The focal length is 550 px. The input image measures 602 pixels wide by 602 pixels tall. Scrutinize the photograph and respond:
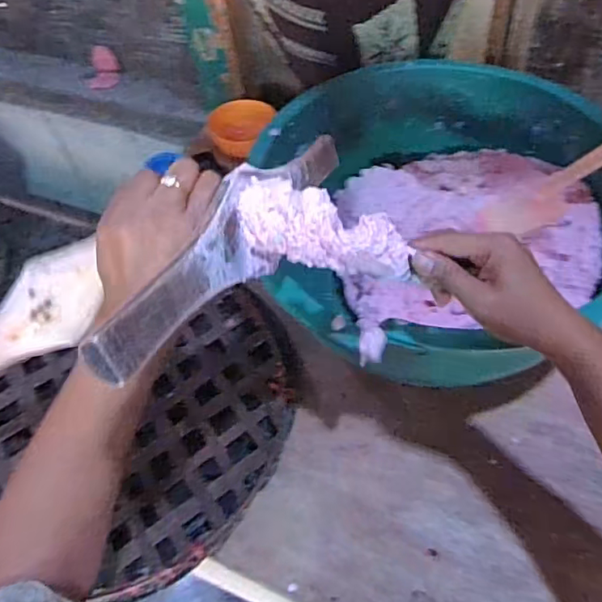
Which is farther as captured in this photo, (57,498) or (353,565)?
(353,565)

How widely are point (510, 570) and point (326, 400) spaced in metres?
0.248

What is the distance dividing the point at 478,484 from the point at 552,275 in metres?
0.248

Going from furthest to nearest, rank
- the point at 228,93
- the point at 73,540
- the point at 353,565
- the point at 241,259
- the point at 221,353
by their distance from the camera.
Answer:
1. the point at 228,93
2. the point at 221,353
3. the point at 353,565
4. the point at 73,540
5. the point at 241,259

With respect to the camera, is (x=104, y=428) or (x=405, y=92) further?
(x=405, y=92)

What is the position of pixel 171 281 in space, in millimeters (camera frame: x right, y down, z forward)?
(-69, -11, 298)

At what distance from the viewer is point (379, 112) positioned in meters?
0.743

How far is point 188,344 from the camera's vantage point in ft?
2.226

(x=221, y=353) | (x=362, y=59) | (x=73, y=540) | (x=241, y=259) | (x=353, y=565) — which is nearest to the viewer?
(x=241, y=259)

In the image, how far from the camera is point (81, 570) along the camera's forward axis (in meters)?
0.398

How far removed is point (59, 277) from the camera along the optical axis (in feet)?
1.379

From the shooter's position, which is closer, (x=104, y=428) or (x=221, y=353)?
(x=104, y=428)

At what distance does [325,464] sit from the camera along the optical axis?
2.071 ft

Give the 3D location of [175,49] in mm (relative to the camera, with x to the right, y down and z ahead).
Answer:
(-279, -564, 1200)

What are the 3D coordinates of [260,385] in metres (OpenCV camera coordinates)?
(-0.044, 0.093, 0.638)

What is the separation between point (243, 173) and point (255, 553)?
40.3 cm

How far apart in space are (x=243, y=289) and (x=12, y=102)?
1.097 m

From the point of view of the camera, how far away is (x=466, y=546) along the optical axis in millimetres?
568

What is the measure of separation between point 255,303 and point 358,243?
0.336 m

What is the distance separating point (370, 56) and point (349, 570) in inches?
26.20

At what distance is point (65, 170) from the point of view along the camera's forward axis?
1.451 m

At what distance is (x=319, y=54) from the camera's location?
2.734 feet

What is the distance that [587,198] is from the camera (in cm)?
63.5
